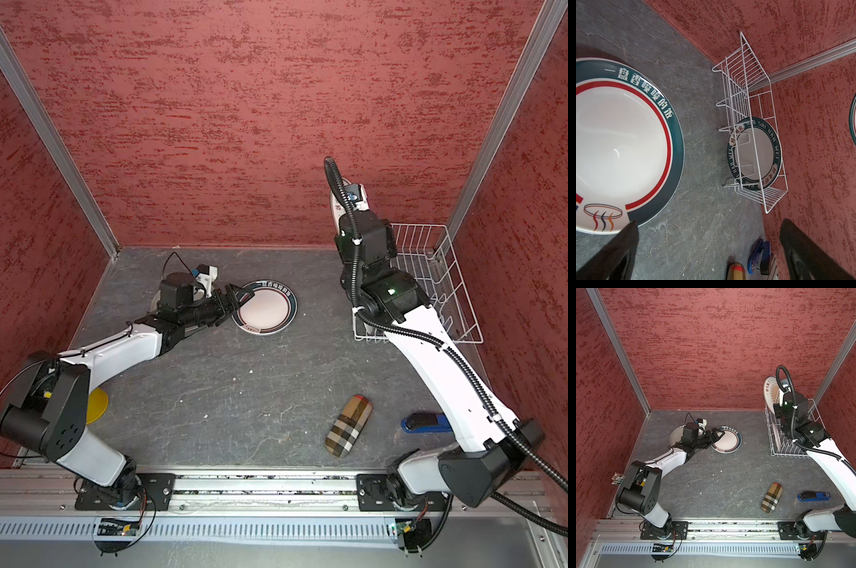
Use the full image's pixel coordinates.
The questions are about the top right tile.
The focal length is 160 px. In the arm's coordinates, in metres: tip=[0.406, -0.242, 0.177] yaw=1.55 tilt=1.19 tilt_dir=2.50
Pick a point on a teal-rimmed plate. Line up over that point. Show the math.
Teal-rimmed plate: at (613, 153)
Spot straight below the gripper: (599, 222)
Gap right in the image ≈ 0.007 m
Gap up in the image ≈ 0.076 m
Image right, in the arm's axes = (cos(yaw), sin(yaw)) = (cos(1.55), sin(1.55)) = (0.021, 1.000)
Image up, in the arm's axes = (-sin(yaw), cos(yaw)) = (-1.000, 0.021)
Move = gap right × image right + gap up × image up = 0.007 × (0.021, 1.000) + 0.076 × (-1.000, 0.021) = (-0.076, 0.009) m
Target = tip + move = (0.406, -0.242) + (-0.076, 0.009) = (0.330, -0.233) m
Distance to move = √((-0.076)² + 0.009²) = 0.077 m
Already lined up (within 0.02 m)? 0.077 ≥ 0.02, so no
